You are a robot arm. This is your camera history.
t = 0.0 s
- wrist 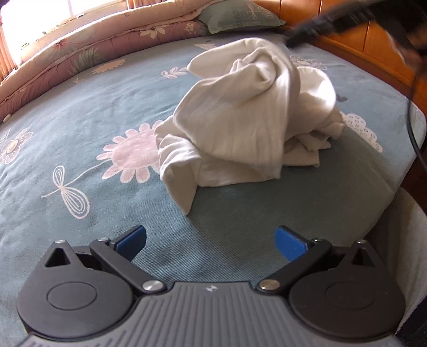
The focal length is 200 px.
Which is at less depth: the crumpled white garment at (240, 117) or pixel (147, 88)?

Pretty sure it's the crumpled white garment at (240, 117).

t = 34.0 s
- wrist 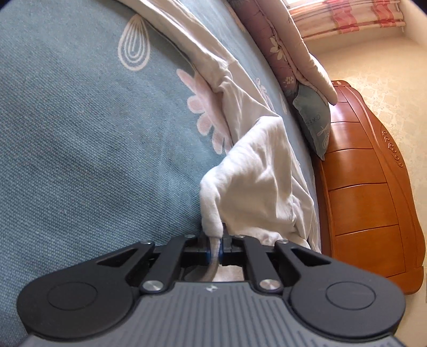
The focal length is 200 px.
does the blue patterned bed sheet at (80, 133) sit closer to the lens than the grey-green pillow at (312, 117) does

Yes

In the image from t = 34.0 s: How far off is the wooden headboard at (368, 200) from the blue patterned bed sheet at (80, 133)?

Somewhere around 1157 mm.

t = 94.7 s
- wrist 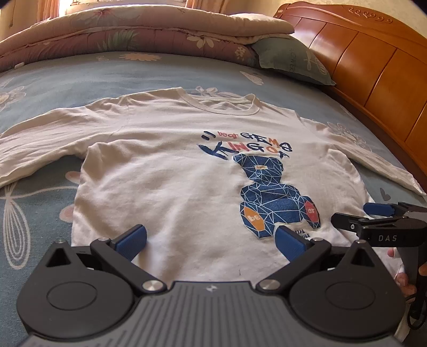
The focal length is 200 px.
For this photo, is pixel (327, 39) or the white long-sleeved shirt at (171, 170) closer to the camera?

That's the white long-sleeved shirt at (171, 170).

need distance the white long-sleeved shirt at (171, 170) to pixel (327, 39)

Close to 1232 mm.

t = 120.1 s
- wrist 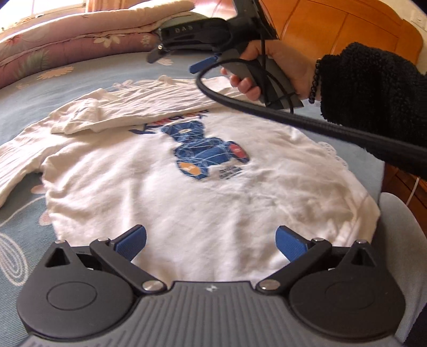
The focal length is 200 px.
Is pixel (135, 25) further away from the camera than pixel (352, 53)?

Yes

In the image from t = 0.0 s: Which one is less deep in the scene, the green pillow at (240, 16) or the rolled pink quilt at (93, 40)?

That's the rolled pink quilt.

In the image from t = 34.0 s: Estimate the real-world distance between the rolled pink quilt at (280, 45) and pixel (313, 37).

1674 mm

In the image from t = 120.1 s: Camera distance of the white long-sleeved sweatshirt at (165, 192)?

196 mm.

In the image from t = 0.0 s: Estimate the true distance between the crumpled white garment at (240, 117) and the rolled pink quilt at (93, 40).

Best guess: 910 mm.

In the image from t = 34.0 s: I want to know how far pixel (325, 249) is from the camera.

Its depth is about 803 mm.

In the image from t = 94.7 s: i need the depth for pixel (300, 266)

71 mm from the camera.

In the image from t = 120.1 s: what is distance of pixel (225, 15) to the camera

Its depth is about 896 mm.

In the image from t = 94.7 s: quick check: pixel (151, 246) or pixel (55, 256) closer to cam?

Looks like pixel (55, 256).

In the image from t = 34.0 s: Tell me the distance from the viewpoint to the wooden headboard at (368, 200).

Its depth is about 806 mm.

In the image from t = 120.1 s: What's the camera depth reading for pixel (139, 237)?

I'd estimate 128 mm.

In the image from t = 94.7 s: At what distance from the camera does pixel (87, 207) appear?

145 mm from the camera.

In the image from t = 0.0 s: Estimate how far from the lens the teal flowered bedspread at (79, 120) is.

Depth: 366 mm.

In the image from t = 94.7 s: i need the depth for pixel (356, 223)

Around 170 mm.

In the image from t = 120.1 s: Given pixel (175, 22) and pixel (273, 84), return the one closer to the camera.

Pixel (273, 84) is closest.

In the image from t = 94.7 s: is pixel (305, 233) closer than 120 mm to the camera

No

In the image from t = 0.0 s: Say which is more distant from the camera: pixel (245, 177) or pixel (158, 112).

I'd go with pixel (158, 112).

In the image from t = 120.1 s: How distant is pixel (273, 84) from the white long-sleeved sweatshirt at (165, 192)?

Just about 174 mm.

